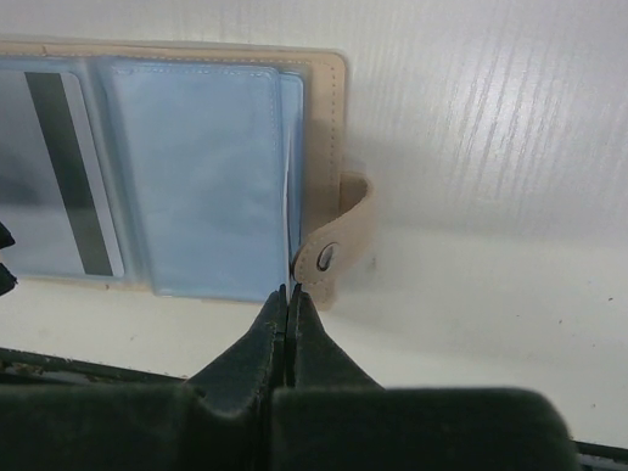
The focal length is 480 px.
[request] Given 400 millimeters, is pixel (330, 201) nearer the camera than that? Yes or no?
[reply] Yes
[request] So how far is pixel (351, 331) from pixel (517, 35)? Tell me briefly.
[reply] Somewhere around 132 millimeters.
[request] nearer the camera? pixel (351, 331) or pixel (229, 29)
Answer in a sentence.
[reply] Pixel (229, 29) is closer to the camera.
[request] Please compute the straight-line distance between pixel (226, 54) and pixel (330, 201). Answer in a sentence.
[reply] It comes to 61 millimeters.
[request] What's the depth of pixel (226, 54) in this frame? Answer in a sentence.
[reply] The depth is 155 millimeters.
